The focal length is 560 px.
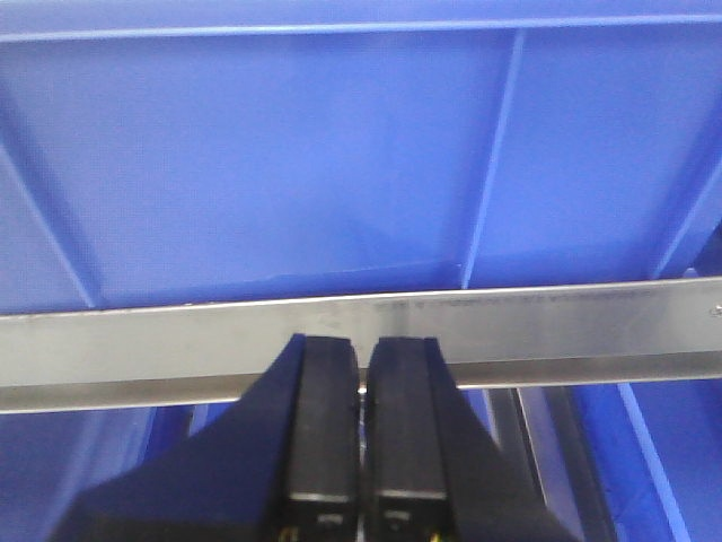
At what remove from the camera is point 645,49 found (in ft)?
0.650

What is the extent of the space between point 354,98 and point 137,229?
0.112 m

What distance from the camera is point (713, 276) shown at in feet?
0.931

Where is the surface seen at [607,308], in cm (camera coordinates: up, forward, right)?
(-3.3, 29.3, 13.6)

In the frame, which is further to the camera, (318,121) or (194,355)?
(194,355)

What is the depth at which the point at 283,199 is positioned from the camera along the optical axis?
0.228 metres

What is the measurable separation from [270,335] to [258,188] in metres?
0.089

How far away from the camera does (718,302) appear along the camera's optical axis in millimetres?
285

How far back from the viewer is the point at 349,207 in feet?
0.780

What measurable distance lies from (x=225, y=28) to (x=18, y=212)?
0.129 metres

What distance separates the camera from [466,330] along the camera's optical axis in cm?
28.6

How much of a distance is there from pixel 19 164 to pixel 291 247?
112 millimetres

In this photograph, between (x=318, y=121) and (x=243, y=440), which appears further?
(x=318, y=121)

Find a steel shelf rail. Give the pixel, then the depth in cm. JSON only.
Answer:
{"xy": [543, 322], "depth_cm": 29.3}

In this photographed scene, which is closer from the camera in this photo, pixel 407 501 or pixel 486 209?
pixel 407 501

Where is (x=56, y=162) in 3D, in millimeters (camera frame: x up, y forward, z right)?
(33, 217, -113)

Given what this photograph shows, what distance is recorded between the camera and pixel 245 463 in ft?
0.228

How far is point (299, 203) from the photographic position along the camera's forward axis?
23.2cm
